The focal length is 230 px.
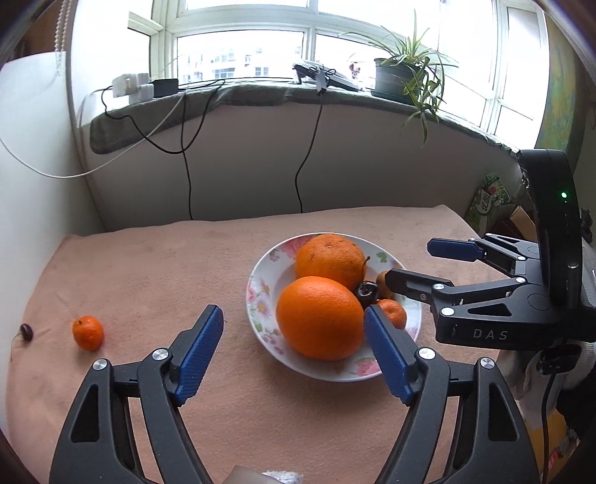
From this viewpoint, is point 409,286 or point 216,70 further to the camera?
point 216,70

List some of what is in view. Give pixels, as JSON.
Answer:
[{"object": "lone cherry", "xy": [26, 331]}, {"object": "lone tangerine", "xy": [88, 333]}]

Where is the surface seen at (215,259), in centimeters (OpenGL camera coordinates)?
(-10.0, -1.5, -28.0)

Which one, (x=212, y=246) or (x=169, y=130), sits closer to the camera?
(x=212, y=246)

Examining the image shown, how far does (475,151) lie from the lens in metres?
0.512

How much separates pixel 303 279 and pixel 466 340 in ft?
0.413

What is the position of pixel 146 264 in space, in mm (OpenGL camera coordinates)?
(-197, -23, -261)

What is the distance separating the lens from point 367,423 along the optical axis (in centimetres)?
14.3

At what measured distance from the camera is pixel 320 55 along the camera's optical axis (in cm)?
86.8

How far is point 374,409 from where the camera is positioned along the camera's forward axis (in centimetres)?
15.2

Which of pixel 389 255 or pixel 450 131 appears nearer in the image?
pixel 389 255

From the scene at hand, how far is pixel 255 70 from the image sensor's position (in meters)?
0.896

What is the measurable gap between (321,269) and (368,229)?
17.5cm

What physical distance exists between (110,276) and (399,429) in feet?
1.237

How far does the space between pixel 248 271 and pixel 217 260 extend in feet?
0.148

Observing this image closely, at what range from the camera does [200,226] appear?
0.327 metres

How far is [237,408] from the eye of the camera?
0.151 meters

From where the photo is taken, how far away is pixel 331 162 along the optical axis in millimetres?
458
